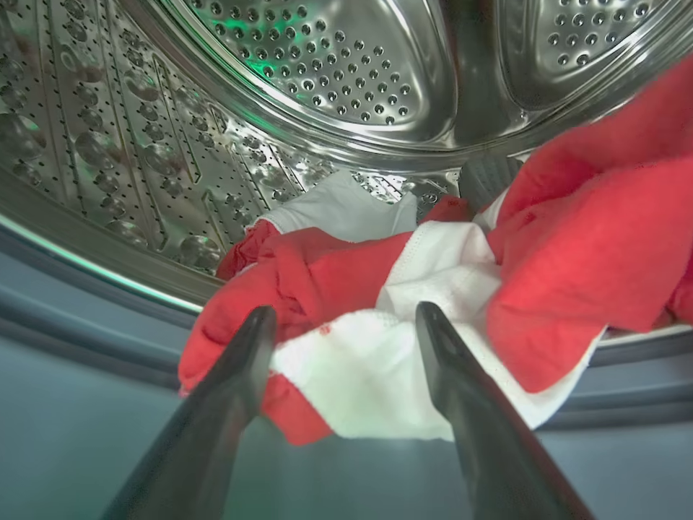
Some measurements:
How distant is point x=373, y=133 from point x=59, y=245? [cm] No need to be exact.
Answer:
Close to 31 cm.
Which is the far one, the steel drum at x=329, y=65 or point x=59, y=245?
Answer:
The steel drum at x=329, y=65 is further away.
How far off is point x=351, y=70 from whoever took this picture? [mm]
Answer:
I'd say 353 mm.
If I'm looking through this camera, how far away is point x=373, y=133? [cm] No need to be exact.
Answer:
Approximately 38 cm.
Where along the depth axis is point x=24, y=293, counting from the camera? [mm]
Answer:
About 128 mm.
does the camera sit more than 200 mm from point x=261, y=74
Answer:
Yes
